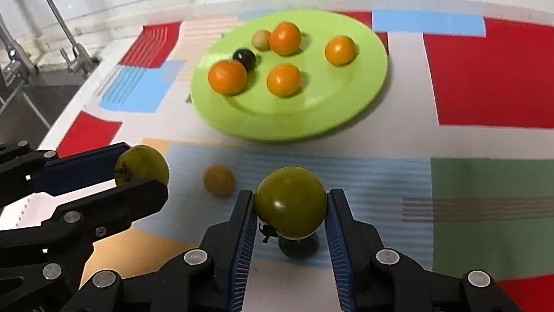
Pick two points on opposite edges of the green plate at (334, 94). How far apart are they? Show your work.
True size ≈ 21.3 cm
Edge pixels: (191, 95), (386, 56)
Apparent size = √((386 - 191)² + (95 - 56)²) = 199 px
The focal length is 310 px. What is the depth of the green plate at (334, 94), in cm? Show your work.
Distance = focal length × true size / apparent size = 310 × 21.3 / 199 = 33.2 cm
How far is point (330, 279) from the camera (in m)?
0.193
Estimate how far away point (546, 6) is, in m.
0.304
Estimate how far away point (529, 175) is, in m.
0.210
